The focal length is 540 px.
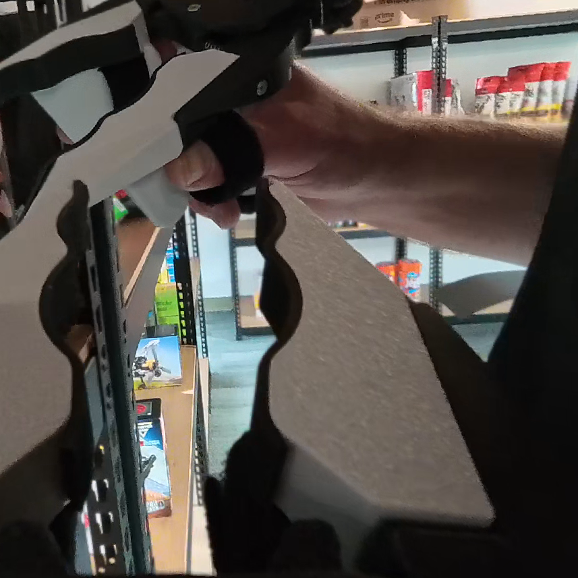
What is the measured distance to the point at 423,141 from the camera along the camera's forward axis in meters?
0.27

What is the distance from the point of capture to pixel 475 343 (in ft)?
11.57

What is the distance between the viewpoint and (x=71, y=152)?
6.81 inches

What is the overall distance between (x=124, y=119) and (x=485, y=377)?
0.15m

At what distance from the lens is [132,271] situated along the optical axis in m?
0.54

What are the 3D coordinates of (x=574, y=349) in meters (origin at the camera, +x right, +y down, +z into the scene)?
(0.088, 0.017, 0.202)

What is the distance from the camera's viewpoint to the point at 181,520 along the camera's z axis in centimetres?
96.2

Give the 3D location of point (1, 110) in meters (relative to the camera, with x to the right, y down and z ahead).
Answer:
(-0.195, -0.122, 0.326)

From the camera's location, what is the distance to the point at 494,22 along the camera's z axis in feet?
10.29

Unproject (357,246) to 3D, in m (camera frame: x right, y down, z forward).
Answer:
(0.425, -0.324, 4.002)

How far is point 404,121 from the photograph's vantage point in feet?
0.88

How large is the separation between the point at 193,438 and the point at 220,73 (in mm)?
1103

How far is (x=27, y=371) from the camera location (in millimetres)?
74

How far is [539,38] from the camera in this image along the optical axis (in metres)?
3.82
